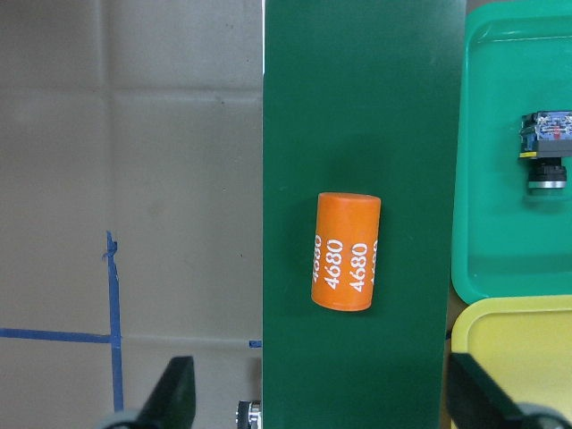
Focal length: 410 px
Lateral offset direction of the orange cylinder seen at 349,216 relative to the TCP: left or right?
Should be right.

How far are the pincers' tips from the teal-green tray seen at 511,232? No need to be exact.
Around 30cm to the teal-green tray seen at 511,232.

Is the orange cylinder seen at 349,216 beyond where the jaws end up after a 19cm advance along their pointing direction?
no

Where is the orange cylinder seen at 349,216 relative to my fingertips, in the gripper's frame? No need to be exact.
Move the gripper 3cm right, 4cm up and 14cm forward.

